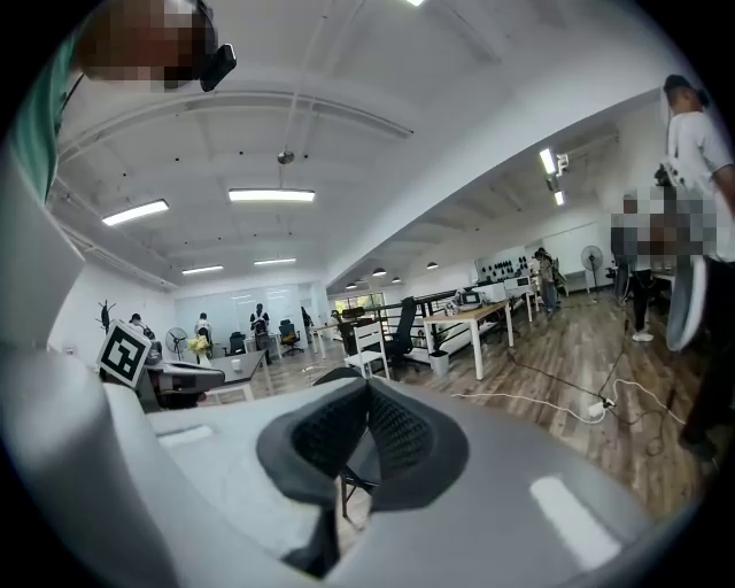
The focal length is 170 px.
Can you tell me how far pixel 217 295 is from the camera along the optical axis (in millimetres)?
4553

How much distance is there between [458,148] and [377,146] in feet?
5.185

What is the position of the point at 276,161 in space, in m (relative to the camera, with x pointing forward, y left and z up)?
(2.332, 1.559, 2.274)

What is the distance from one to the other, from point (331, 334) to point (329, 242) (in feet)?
11.473

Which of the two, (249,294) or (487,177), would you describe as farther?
(249,294)

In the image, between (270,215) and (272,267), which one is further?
(272,267)

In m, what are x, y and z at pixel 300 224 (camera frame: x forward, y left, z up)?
(4.646, 1.946, 2.023)

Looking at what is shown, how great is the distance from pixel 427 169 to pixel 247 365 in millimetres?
3056

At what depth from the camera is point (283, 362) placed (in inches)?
165.65

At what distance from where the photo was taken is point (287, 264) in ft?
18.649

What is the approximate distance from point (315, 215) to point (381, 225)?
2.292 m

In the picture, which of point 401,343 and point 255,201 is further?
point 255,201

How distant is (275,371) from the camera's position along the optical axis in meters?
3.505

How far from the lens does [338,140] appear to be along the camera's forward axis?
224.3 cm

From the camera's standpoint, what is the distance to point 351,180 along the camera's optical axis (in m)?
3.310

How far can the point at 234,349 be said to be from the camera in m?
4.328

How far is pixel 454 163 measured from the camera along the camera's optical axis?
1630 millimetres
